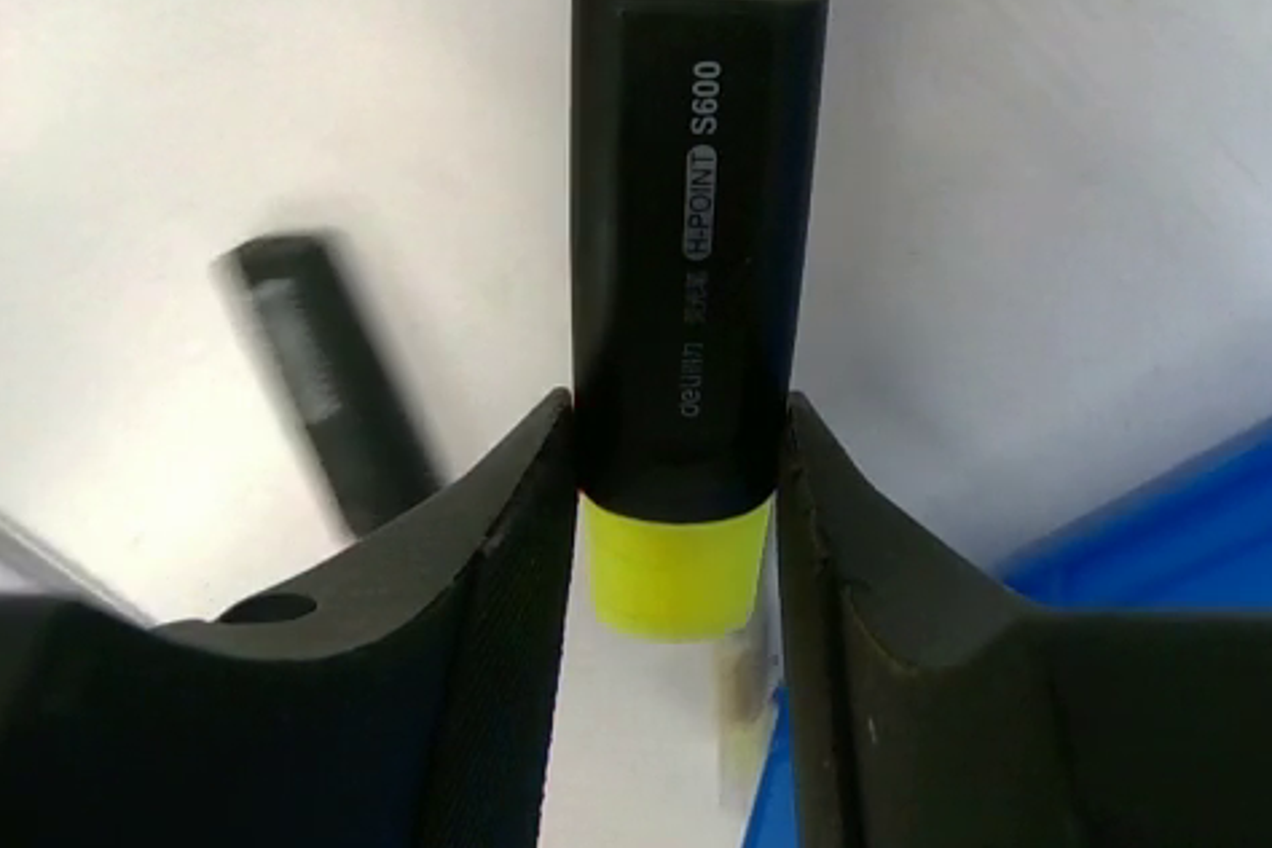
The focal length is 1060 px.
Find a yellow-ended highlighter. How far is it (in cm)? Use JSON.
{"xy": [699, 49], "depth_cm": 10.6}
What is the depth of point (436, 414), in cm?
24.5
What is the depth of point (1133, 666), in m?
0.032
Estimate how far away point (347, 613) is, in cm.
7.2
